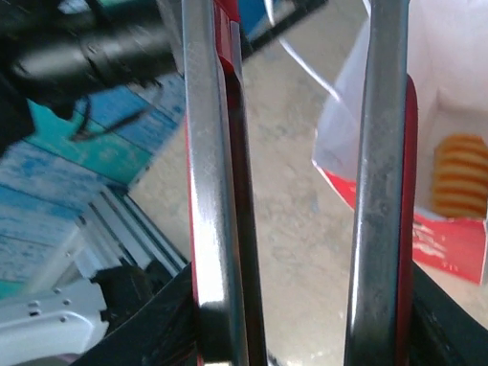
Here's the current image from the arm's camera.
The gripper needs to line up with the fake bread seen at x=463, y=170; what side-to-side move does that take?
=> right 18.2 cm
Ignoring left-right and up-down, how far ahead of the fingers along the gripper's axis is the fake bread seen at x=463, y=170?
=> 28.1 cm
